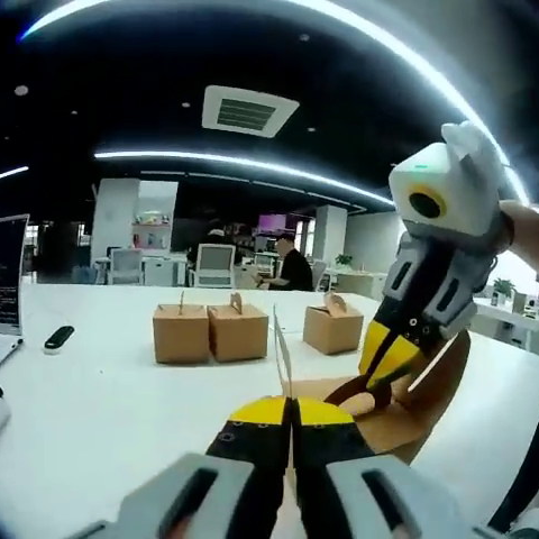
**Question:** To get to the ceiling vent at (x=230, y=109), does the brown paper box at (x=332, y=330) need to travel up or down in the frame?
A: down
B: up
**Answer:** B: up

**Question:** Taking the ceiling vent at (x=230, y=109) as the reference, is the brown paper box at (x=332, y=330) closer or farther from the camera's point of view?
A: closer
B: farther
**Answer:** A: closer

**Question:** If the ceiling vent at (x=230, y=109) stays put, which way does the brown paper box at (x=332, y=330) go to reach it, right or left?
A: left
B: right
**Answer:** A: left

